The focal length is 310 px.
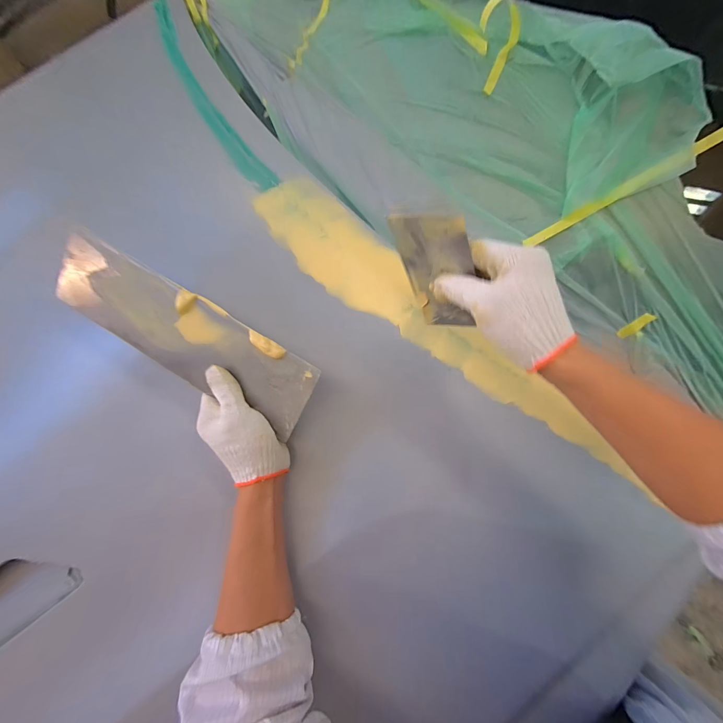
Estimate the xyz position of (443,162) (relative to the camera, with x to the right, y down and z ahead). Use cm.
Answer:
(13.5, -32.9, 51.9)

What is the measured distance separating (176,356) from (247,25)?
0.741m

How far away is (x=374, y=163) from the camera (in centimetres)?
54.1

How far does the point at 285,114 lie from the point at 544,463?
73.2 cm

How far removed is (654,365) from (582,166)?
0.319 m

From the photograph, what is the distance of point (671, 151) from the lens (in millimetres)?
431

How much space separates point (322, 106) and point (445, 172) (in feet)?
0.863

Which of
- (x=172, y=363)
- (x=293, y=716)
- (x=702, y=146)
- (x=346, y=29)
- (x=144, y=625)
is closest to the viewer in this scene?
(x=293, y=716)

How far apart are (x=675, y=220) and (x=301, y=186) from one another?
0.561 m

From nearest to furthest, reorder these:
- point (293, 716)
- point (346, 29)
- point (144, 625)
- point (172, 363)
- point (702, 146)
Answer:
point (293, 716) → point (172, 363) → point (702, 146) → point (346, 29) → point (144, 625)

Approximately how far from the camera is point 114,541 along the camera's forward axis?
86.2 centimetres

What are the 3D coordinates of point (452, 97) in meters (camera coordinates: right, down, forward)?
(0.147, -0.425, 0.507)

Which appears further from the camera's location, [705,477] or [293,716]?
[293,716]

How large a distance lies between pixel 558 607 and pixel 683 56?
0.689 m

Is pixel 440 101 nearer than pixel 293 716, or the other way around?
pixel 293 716

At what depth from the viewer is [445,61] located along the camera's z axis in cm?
50.5

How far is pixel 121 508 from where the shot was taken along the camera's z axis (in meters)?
0.858

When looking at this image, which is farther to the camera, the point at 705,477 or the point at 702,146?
the point at 702,146

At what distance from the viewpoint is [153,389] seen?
2.785 ft

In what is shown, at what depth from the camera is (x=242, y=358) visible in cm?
34.8

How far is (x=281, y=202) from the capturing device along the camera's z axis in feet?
1.656

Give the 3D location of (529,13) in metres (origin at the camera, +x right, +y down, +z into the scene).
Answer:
(0.236, -0.486, 0.439)

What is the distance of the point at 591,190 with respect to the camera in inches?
17.54
